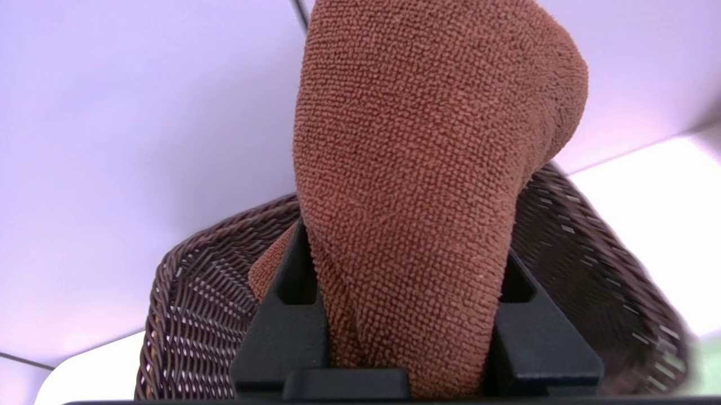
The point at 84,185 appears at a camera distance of 25 centimetres.
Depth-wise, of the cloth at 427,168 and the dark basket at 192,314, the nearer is the cloth.
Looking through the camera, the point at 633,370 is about 17 centimetres away.
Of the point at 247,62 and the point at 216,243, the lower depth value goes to the point at 247,62.
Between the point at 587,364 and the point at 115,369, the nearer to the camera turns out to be the point at 587,364.
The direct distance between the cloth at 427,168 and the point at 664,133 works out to 40 centimetres.
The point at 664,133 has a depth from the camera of 35 centimetres.
